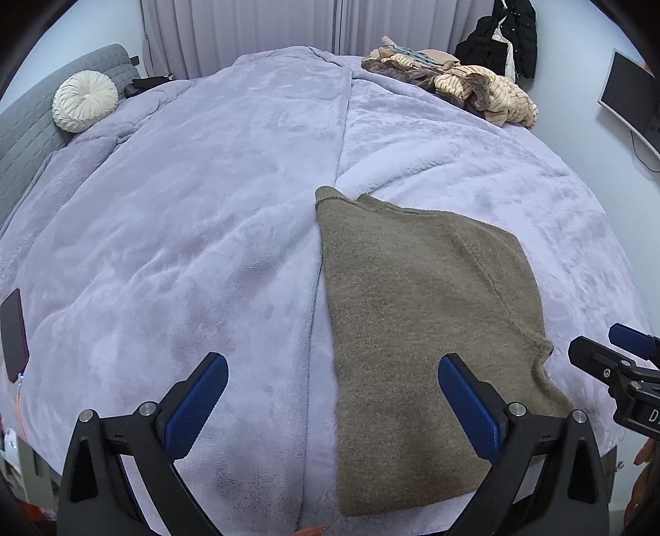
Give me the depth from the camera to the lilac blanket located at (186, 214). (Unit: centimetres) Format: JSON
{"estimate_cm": 27.5}
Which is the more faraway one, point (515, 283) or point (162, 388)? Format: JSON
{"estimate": "point (515, 283)"}
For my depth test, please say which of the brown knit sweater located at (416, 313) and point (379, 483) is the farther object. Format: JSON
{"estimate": "brown knit sweater located at (416, 313)"}
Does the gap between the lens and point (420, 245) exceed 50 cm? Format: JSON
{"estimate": false}
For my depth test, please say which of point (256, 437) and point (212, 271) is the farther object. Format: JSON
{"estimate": "point (212, 271)"}
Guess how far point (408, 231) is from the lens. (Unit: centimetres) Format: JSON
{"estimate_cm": 25.0}
